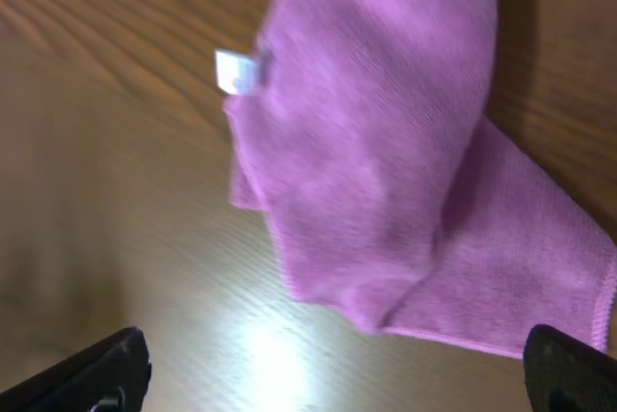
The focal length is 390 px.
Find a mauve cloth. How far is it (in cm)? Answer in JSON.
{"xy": [433, 239], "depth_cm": 20.0}
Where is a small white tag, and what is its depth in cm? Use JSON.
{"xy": [235, 66], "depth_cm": 24.0}
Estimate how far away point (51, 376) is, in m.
0.068
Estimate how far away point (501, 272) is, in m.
0.197
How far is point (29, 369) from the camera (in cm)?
29.2
